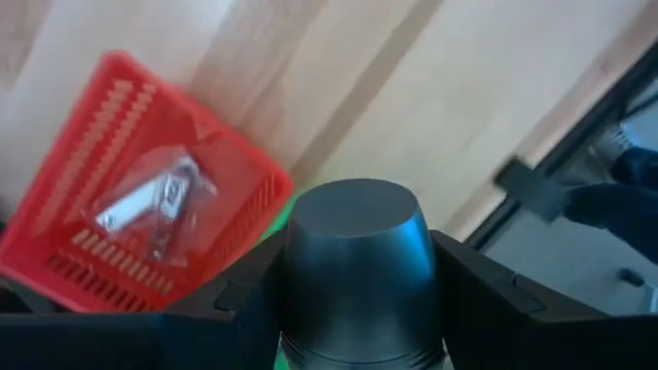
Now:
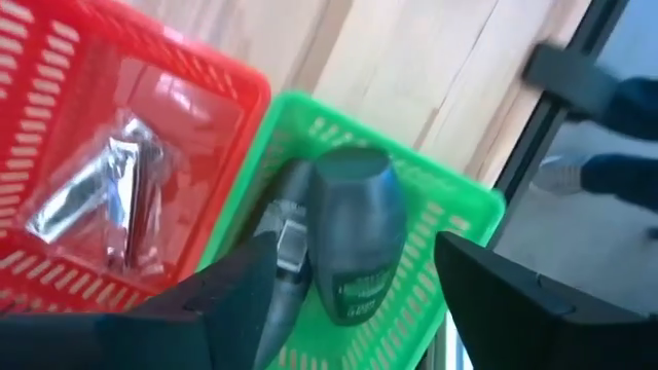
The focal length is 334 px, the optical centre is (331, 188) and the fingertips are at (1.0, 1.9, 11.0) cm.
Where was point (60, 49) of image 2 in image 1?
[137, 109]
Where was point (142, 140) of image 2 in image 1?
[191, 174]
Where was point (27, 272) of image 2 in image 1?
[91, 249]
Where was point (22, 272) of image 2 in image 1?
[88, 248]
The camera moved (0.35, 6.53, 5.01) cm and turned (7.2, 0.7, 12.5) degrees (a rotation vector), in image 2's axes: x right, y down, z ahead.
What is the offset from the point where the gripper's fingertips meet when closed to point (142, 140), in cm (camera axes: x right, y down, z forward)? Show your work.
Match in image 1: (191, 174)
Lens distortion: small
Without the rotation = (191, 174) rotated by (-7.2, -0.7, -12.5) degrees = (190, 247)
Shift in y = 247 - 140 = 107 px
Pixels from centre = 247 - 188 = 59 px
Depth = (focal length · move down - pixels from centre · move ahead) / shift = (334 · 6.53 - 59 · 5.01) / 107 = (2181.02 - 295.59) / 107 = 1885.43 / 107 = 17.6 cm
Right of the camera = (x - centre x) · depth / focal length = (142 - 331) · 17.6 / 334 = -10.0 cm
Down from the camera = (y - centre y) · depth / focal length = (140 - 188) · 17.6 / 334 = -2.5 cm
From the fingertips = (right, down, depth) - fingertips = (-10.0, -2.5, 17.6) - (1.0, 1.9, 11.0) = (-11.0, -4.4, 6.6) cm
Would closing now pinch that exact spot? no
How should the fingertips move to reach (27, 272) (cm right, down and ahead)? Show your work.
Match in image 1: (91, 249)
Lens distortion: small
Without the rotation = (91, 249) rotated by (-7.2, -0.7, -12.5) degrees = (99, 349)
Shift in y = 349 - 272 = 77 px
Pixels from centre = 349 - 188 = 161 px
Depth = (focal length · move down - pixels from centre · move ahead) / shift = (334 · 6.53 - 161 · 5.01) / 77 = (2181.02 - 806.61) / 77 = 1374.41 / 77 = 17.8 cm
Right of the camera ≈ -16.4 cm
Down from the camera ≈ 4.6 cm
From the fingertips = (right, down, depth) - fingertips = (-16.4, 4.6, 17.8) - (1.0, 1.9, 11.0) = (-17.4, 2.7, 6.8) cm
Would closing now pinch that exact spot? no
